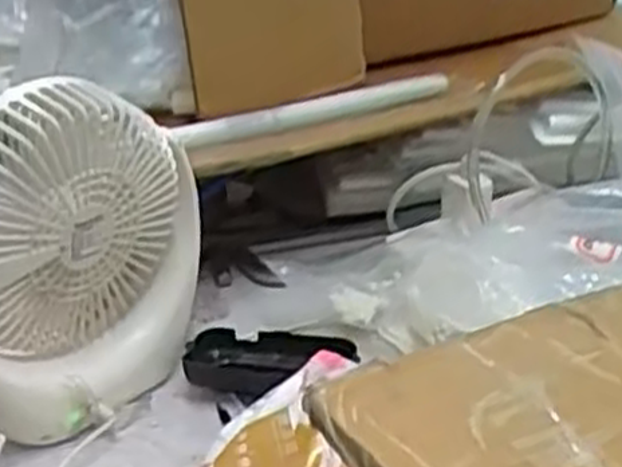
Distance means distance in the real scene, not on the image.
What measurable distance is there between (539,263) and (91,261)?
0.923ft

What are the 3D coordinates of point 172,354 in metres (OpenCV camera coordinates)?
(-0.094, 0.082, 0.665)

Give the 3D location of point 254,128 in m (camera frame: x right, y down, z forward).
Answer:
(-0.043, -0.079, 0.744)

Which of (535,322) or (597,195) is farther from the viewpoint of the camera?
(597,195)

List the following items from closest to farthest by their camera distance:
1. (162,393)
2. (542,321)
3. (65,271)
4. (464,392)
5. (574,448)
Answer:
(574,448) → (464,392) → (542,321) → (65,271) → (162,393)

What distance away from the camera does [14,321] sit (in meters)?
0.59

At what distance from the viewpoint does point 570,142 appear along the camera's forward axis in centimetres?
86.3

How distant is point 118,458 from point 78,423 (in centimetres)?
3.6

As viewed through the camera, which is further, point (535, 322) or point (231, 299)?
point (231, 299)

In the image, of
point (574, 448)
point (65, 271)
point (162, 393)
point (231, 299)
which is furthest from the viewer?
point (231, 299)

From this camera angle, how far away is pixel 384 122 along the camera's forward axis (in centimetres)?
79.5

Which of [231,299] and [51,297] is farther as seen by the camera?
[231,299]

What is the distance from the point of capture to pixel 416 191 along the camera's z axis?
83.2 centimetres

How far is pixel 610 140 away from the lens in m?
0.82

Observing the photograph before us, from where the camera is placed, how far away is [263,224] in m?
0.92

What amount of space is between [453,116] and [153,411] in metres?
0.35

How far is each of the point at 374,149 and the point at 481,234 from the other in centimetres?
24.6

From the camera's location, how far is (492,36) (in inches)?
37.32

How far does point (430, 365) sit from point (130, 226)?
0.903 ft

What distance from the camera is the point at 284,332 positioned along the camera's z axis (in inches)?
27.32

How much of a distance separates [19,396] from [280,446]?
7.23 inches

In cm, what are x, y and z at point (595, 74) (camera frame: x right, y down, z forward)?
(22.4, -12.5, 80.3)

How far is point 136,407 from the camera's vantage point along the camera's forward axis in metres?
0.64
